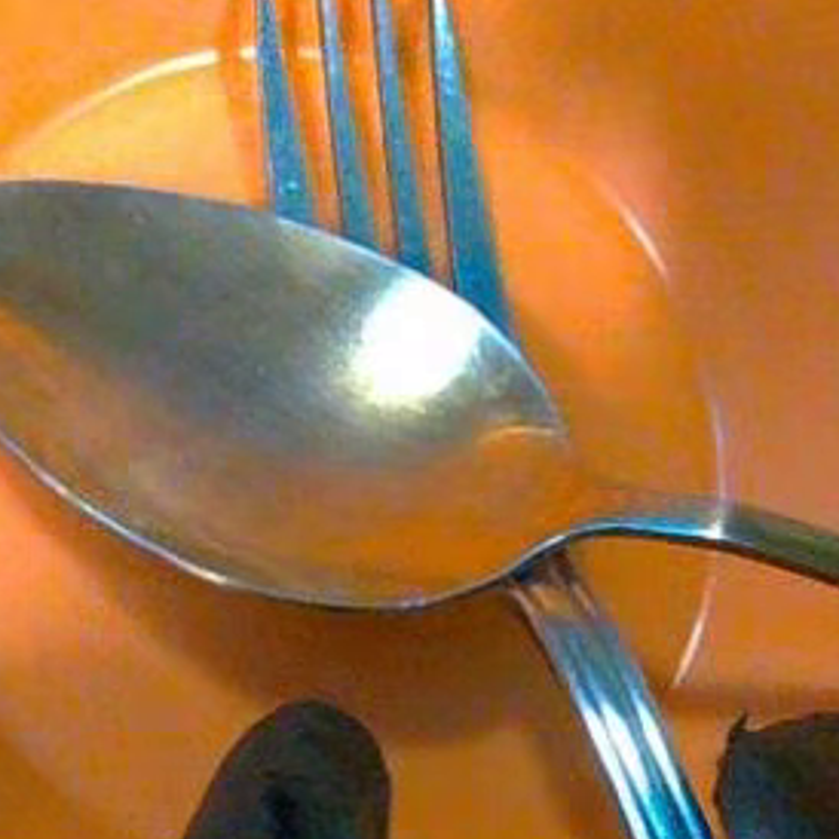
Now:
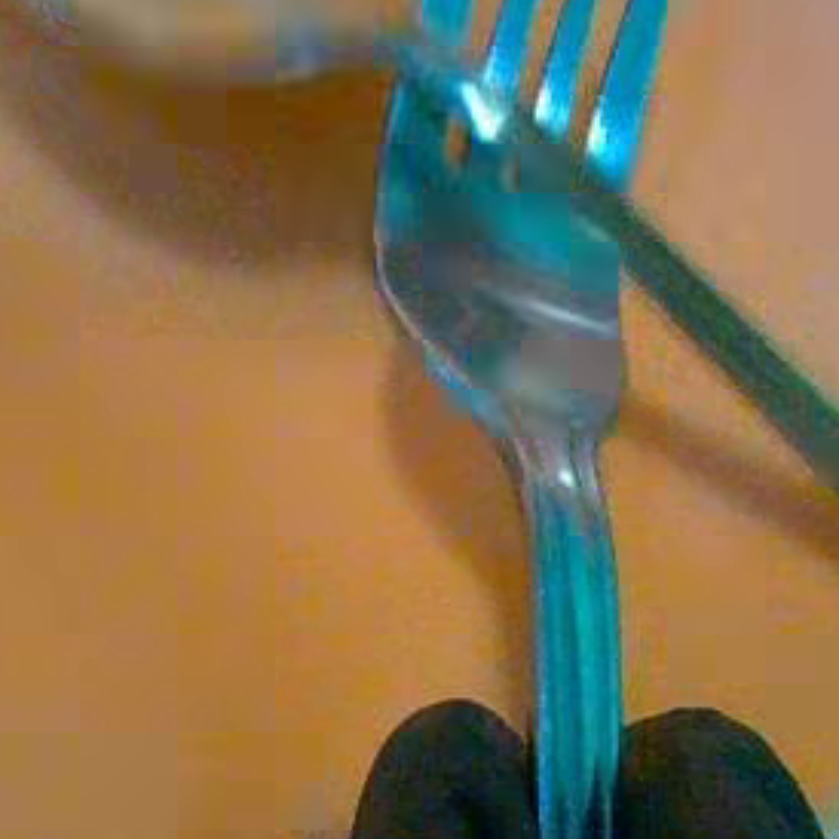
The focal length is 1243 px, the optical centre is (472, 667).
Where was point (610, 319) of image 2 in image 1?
moved
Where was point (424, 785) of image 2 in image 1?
on the gripper
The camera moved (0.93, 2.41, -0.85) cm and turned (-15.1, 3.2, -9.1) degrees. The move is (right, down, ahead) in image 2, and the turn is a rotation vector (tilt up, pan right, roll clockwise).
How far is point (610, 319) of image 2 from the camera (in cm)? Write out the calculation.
In image 1: it moved, so can't triangulate
Depth ≈ 11.5 cm
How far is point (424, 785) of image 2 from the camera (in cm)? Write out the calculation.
In image 1: it moves with the camera, so can't triangulate
Depth ≈ 8.1 cm
